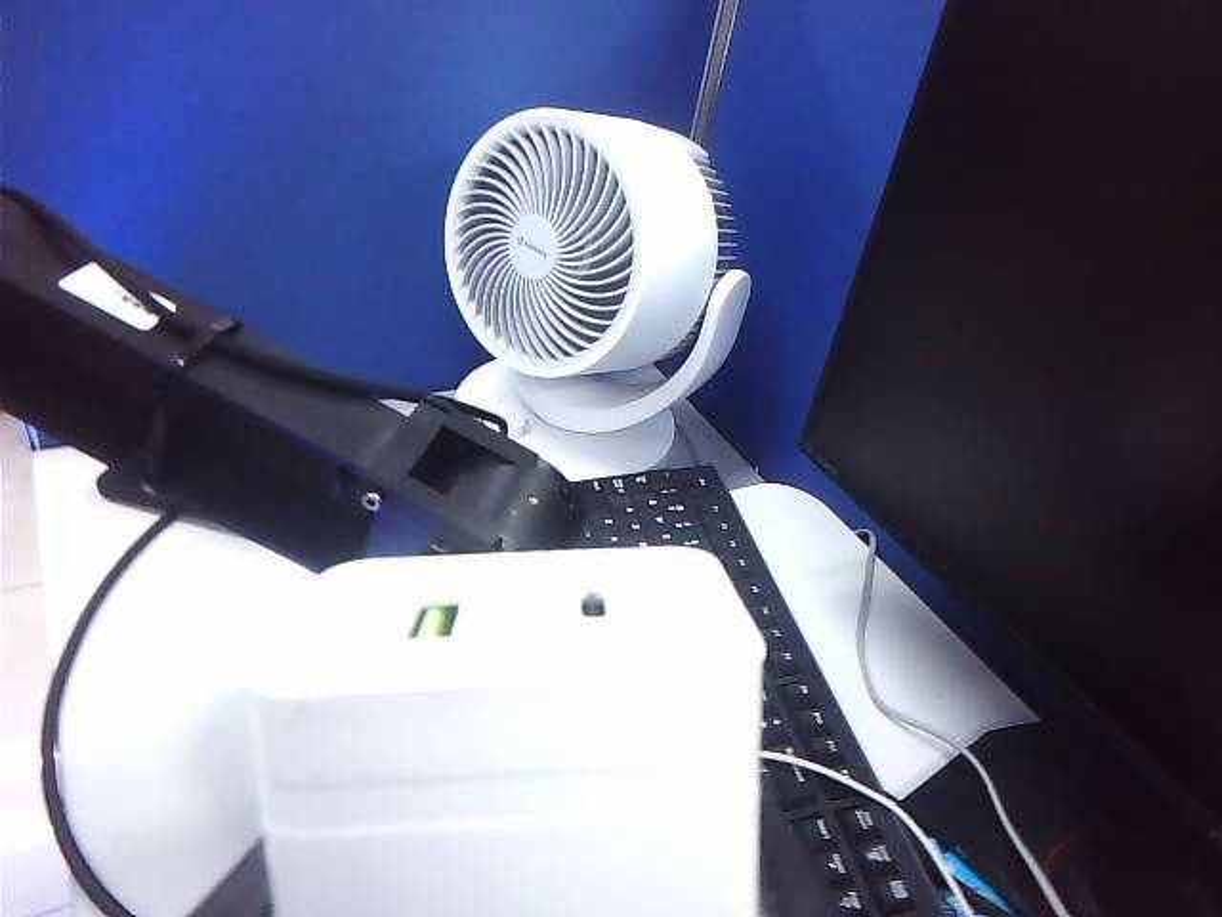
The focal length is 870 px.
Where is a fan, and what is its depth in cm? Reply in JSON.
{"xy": [587, 220], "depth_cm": 61.5}
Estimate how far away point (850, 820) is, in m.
0.480
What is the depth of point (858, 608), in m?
0.665
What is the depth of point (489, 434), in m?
0.274
